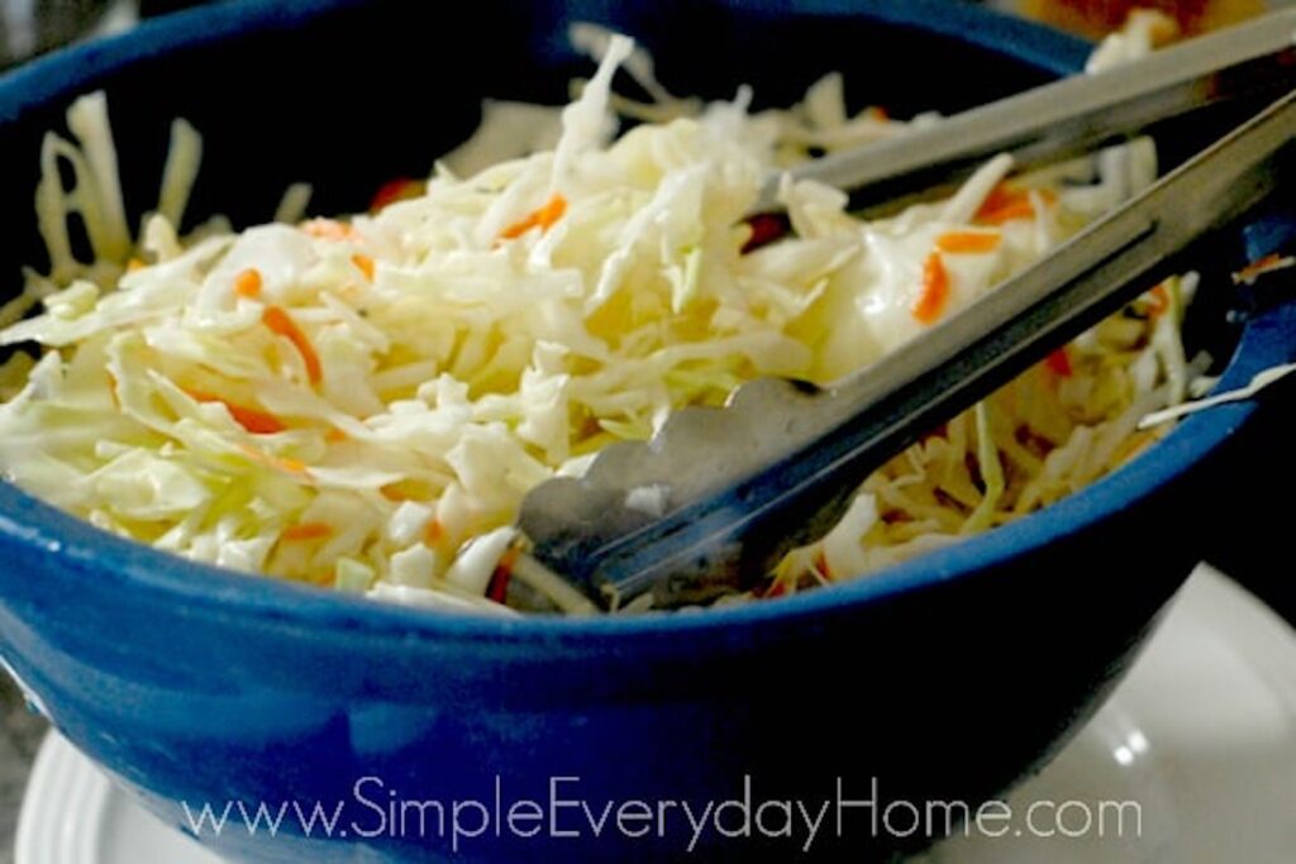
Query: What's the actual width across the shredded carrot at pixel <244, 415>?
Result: Around 4 mm, I'd say.
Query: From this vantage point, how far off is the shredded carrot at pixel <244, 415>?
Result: Looks like 574 mm.
